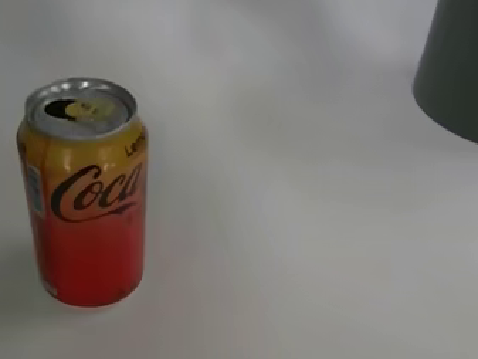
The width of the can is 0.061 m.
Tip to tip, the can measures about 0.129 m.
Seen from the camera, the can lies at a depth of 0.260 m.
